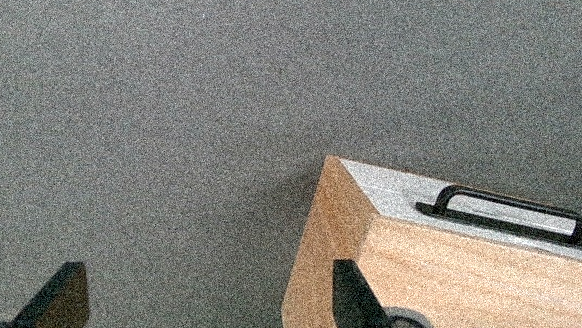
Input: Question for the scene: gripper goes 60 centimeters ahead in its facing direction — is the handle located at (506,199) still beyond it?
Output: no
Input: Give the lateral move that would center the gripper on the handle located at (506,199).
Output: 28.9 centimeters to the right
